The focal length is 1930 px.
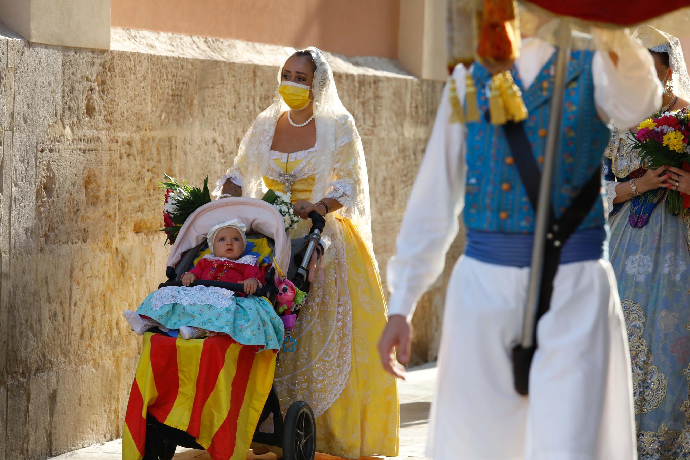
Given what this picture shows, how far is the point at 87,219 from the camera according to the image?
435 inches

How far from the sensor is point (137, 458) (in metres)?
9.02

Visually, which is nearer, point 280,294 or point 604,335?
point 604,335

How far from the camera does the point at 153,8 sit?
487 inches

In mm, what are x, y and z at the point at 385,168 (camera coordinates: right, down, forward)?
(349, -527, 16422)

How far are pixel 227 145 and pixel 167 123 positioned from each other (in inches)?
43.5

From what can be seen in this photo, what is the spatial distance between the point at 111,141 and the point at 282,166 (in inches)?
43.5

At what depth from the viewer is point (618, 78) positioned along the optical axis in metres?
5.12

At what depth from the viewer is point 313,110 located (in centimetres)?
1105

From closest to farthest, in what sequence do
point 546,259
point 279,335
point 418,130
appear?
1. point 546,259
2. point 279,335
3. point 418,130

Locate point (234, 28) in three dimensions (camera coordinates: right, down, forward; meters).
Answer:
(-0.79, -1.43, 13.65)

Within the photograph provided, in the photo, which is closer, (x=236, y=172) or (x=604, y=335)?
(x=604, y=335)

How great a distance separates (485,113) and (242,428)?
4.32 metres

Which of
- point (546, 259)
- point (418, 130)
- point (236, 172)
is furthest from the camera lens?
point (418, 130)

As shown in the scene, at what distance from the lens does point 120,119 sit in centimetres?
1137

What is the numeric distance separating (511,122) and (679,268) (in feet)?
16.6

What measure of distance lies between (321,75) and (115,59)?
128cm

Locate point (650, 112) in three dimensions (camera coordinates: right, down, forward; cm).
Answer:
(86, -33, 542)

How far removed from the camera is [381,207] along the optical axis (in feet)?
53.8

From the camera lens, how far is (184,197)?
10.1m

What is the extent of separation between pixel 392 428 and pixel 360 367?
0.38 meters

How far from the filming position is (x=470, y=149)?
539 cm

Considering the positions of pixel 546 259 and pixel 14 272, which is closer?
pixel 546 259
